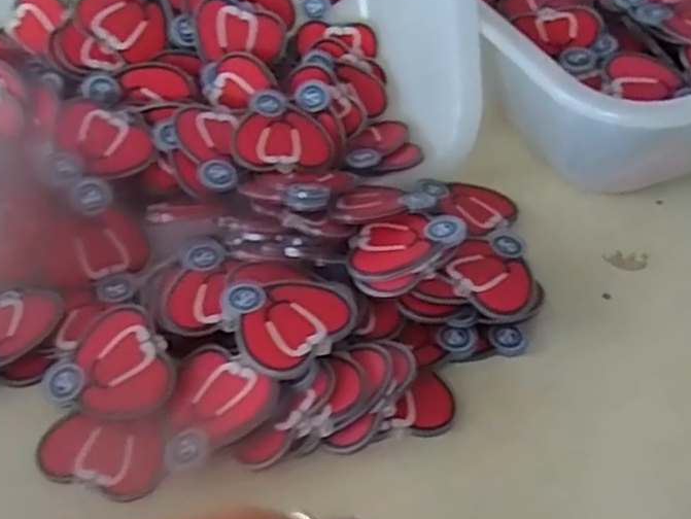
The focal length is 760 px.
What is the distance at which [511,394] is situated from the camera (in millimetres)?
325

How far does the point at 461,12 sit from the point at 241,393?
0.758 ft

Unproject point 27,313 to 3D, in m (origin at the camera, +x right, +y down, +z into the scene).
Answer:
(-0.145, 0.025, 0.346)

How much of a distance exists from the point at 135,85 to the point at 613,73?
9.99 inches

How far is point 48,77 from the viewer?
0.396 m

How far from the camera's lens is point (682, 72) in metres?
0.397

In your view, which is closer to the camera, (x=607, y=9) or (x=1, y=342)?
(x=1, y=342)

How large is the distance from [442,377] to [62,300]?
0.180m

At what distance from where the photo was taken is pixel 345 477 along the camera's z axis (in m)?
0.301

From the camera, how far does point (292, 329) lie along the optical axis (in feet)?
1.046

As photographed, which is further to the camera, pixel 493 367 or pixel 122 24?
pixel 122 24

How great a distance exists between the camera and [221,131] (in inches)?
15.51

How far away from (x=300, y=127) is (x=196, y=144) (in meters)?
0.057

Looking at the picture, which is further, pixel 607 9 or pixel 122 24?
pixel 607 9

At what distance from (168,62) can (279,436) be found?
8.85 inches

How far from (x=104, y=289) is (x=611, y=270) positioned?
0.252 m

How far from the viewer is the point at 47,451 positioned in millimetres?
305

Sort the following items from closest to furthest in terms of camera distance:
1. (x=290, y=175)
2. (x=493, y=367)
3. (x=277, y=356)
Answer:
(x=277, y=356) < (x=493, y=367) < (x=290, y=175)

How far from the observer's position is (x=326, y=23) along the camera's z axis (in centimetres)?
45.1

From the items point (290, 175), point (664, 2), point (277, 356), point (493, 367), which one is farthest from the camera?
point (664, 2)

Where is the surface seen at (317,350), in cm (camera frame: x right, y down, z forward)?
(-1.1, 3.8, 31.4)

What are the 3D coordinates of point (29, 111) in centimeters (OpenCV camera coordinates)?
(-16.4, -7.7, 39.2)

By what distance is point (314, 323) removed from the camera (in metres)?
0.321
